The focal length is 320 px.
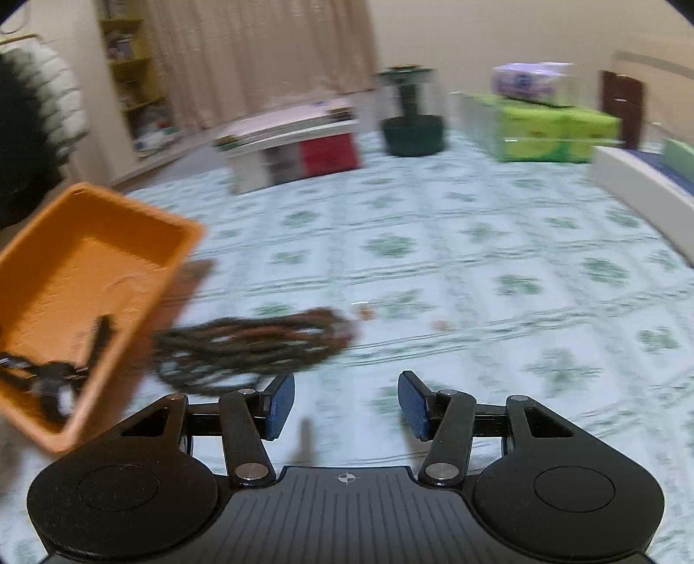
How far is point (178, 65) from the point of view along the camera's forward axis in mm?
1470

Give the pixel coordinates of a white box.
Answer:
(633,186)

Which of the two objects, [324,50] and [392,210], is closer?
[392,210]

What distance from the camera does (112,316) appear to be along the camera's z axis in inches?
10.88

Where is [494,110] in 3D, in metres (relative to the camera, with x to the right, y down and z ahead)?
(0.227, -0.289, 0.397)

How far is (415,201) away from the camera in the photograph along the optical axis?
1.183ft

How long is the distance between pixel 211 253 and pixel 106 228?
144 mm

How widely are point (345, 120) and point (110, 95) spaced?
1.70 meters

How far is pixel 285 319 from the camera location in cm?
23.3

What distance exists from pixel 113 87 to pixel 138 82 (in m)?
0.50

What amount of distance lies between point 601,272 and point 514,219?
112mm

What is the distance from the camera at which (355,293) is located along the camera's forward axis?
0.27 metres

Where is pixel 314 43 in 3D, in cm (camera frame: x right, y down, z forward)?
(-19.1, -152.8, 148.2)

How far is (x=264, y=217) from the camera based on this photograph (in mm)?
407

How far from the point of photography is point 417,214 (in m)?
0.34

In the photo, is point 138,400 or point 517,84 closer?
point 138,400

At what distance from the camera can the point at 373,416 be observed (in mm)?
178

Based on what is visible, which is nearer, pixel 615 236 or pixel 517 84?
pixel 615 236
